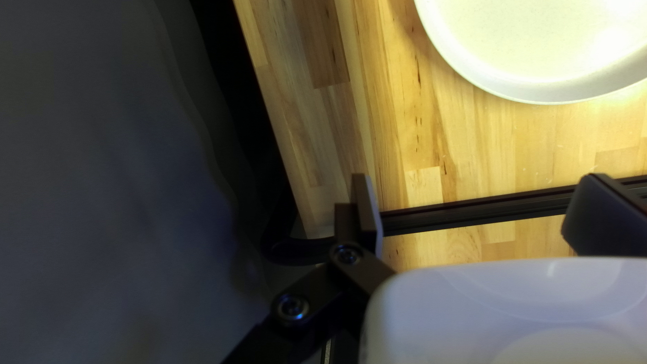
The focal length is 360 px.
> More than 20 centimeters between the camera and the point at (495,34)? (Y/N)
Y
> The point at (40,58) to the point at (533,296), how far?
Roughly 32.2 centimeters.
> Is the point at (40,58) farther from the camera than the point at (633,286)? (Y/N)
Y
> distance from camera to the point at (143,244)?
About 32.1 centimeters.
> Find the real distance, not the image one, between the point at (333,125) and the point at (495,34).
Estimated: 15.5 centimeters.
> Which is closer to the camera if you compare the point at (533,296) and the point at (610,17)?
It's the point at (533,296).
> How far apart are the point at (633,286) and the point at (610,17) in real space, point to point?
The distance is about 30.6 centimeters.
